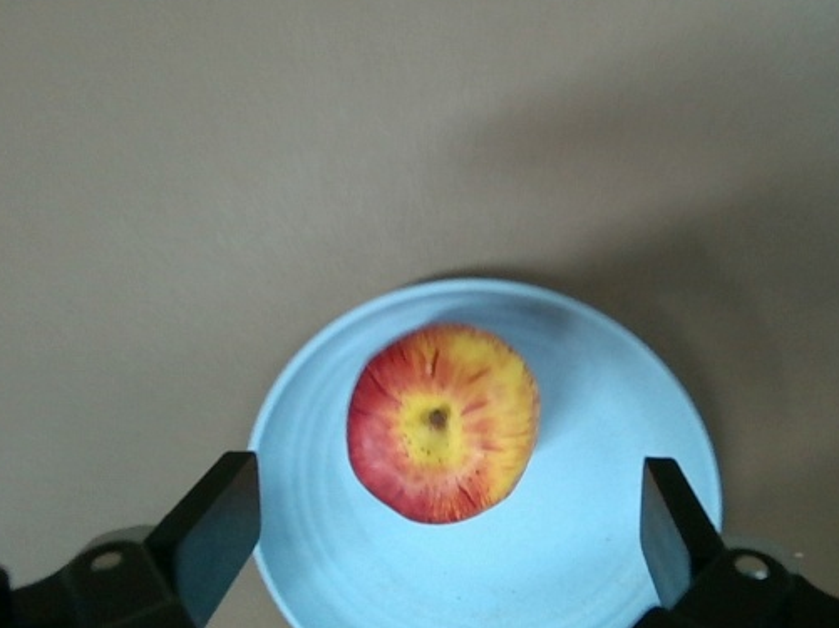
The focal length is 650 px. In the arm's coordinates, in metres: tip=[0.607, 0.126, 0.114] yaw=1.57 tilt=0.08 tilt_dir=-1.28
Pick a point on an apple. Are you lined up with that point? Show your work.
Apple: at (444, 402)
Where the gripper would land: (477, 408)
Gap right in the picture ≈ -0.012 m
Gap up in the picture ≈ 0.002 m
Picture right, in the arm's axes = (cos(yaw), sin(yaw)) = (cos(1.57), sin(1.57)) = (0.001, 1.000)
Picture up, in the arm's axes = (-sin(yaw), cos(yaw)) = (-1.000, 0.001)
Move = gap right × picture right + gap up × picture up = -0.012 × (0.001, 1.000) + 0.002 × (-1.000, 0.001) = (-0.002, -0.012) m
Goal = tip + move = (0.607, 0.126) + (-0.002, -0.012) = (0.605, 0.114) m
Length of the move = √((-0.002)² + (-0.012)²) = 0.012 m
Lined up (within 0.02 m)? 0.012 < 0.02, so yes
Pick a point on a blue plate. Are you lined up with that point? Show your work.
Blue plate: at (548, 568)
Where the gripper would land: (477, 408)
Gap right in the picture ≈ 0.023 m
Gap up in the picture ≈ -0.094 m
Picture right, in the arm's axes = (cos(yaw), sin(yaw)) = (cos(1.57), sin(1.57)) = (0.001, 1.000)
Picture up, in the arm's axes = (-sin(yaw), cos(yaw)) = (-1.000, 0.001)
Move = gap right × picture right + gap up × picture up = 0.023 × (0.001, 1.000) + (-0.094) × (-1.000, 0.001) = (0.094, 0.023) m
Goal = tip + move = (0.607, 0.126) + (0.094, 0.023) = (0.701, 0.149) m
Length of the move = √(0.094² + 0.023²) = 0.097 m
Lined up (within 0.02 m)? 0.097 ≥ 0.02, so no
